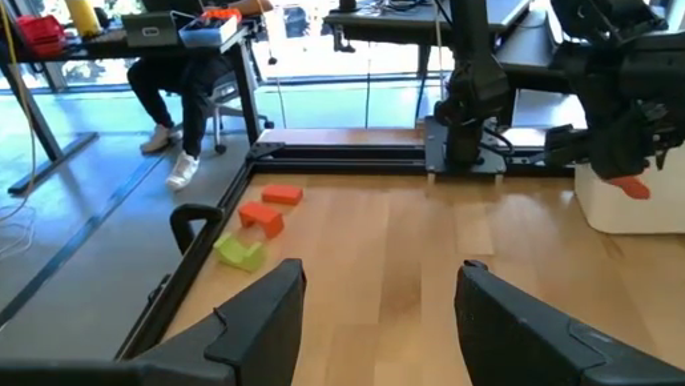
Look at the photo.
**Question:** I want the one farther from the camera, pixel (129, 180) or pixel (536, 39).
**Answer:** Pixel (129, 180)

**Question:** Work out how far pixel (214, 103) is from the camera's viewpoint.
**Answer:** About 2.63 m

**Question:** distance camera pixel (95, 175)
**Answer:** About 2.57 m

